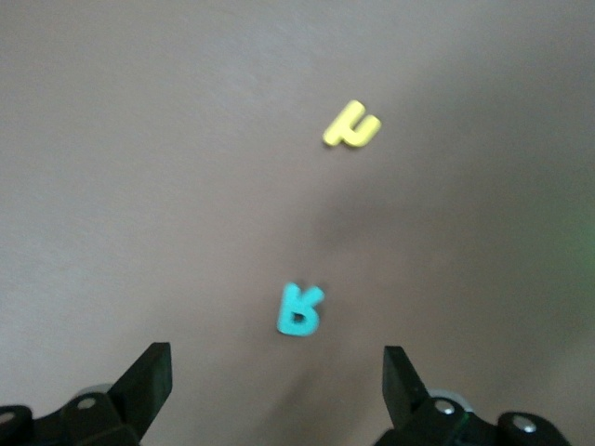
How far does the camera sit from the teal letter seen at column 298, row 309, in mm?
240 mm, roughly.

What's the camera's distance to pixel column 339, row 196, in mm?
About 246 mm.

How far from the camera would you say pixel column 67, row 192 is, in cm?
About 22.4 cm.

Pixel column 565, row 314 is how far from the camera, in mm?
Maybe 273 mm.

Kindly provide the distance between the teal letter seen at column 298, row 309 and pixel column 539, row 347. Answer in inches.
I'd say 7.5 in.

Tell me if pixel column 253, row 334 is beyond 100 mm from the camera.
yes

